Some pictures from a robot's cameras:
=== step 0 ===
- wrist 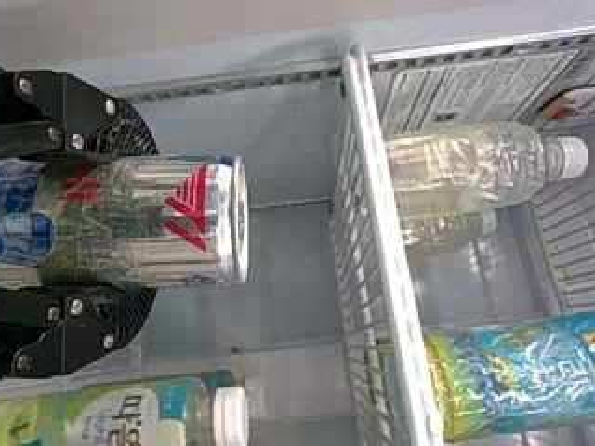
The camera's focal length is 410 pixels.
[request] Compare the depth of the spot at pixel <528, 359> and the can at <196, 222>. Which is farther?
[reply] spot at pixel <528, 359>
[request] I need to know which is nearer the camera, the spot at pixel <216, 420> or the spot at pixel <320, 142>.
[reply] spot at pixel <216, 420>
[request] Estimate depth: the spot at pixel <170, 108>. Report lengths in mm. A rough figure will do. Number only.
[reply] 314
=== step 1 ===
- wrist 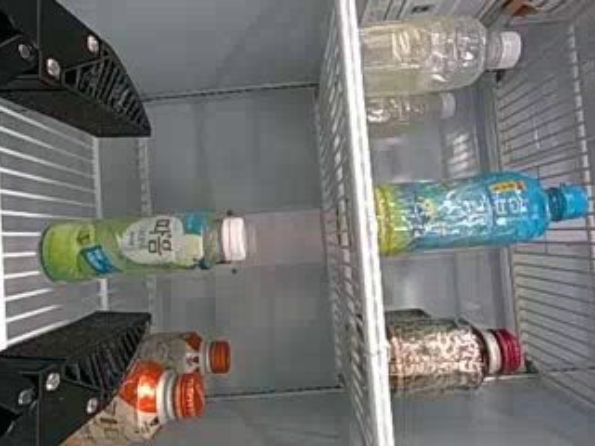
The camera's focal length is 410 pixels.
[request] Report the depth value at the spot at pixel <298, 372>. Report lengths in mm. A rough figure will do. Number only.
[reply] 641
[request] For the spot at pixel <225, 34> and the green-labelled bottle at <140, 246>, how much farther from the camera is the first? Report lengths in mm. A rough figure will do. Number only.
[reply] 105
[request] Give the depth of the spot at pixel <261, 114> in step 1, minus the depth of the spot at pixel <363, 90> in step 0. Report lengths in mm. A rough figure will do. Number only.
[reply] 399
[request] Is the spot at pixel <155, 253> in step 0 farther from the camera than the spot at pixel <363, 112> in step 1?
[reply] no
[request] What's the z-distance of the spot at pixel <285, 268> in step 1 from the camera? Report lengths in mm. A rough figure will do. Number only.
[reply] 639
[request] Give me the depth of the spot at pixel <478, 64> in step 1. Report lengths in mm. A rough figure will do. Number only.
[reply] 340
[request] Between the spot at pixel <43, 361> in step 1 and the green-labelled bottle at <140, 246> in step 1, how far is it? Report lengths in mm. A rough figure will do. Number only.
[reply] 236
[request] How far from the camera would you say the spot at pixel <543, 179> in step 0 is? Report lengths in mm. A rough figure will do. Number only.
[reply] 274
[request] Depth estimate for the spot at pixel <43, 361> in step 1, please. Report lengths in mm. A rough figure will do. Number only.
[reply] 118
